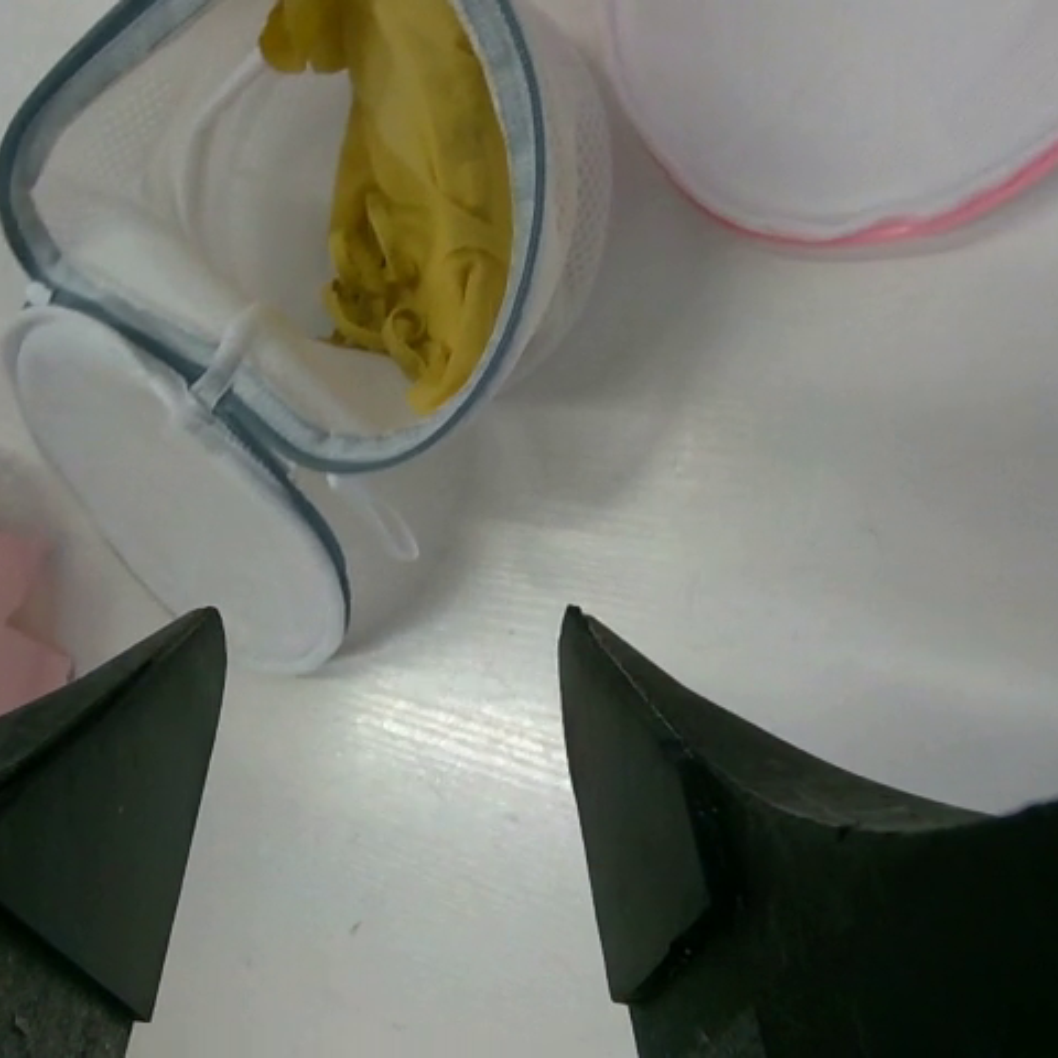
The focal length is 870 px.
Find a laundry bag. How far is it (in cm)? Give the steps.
Pixel: (173, 395)
Edge pixels: (33, 95), (483, 401)
Size in the image = √((483 − 33)² + (401 − 95)²) = 544 px
Real size ≈ 15.1 cm
Distance from the camera = focal length × real size / size in the image = 870 × 15.1 / 544 = 24.1 cm
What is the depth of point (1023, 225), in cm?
24.6
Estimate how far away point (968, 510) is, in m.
0.251
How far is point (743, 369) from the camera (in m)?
0.279
